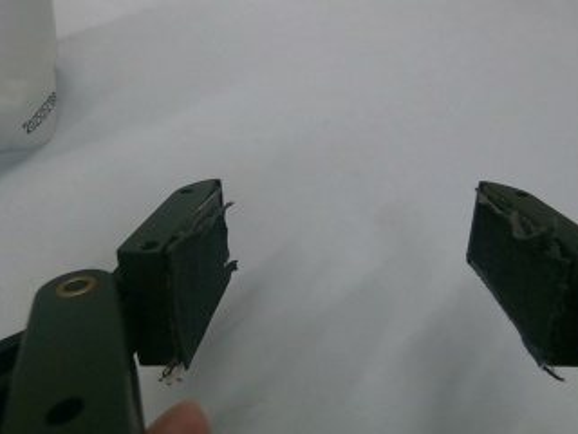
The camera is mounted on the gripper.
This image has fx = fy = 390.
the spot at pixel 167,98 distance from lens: 6.8 inches
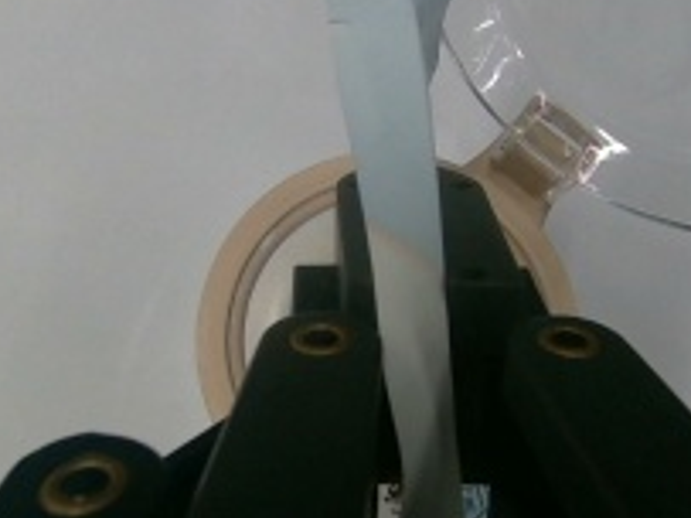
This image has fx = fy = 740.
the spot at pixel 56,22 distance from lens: 10.2 inches
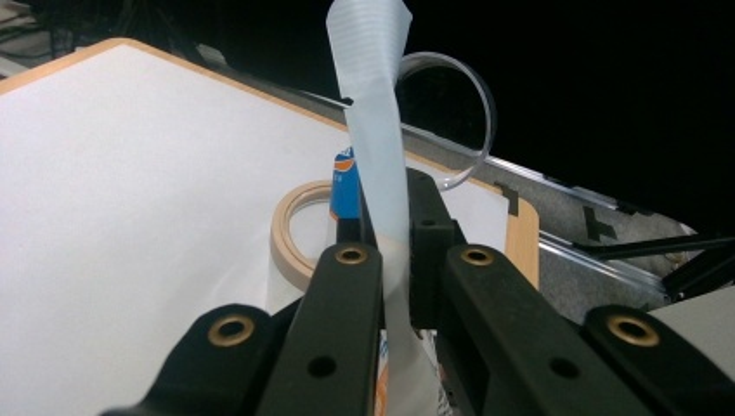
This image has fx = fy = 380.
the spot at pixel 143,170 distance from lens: 13.1 inches
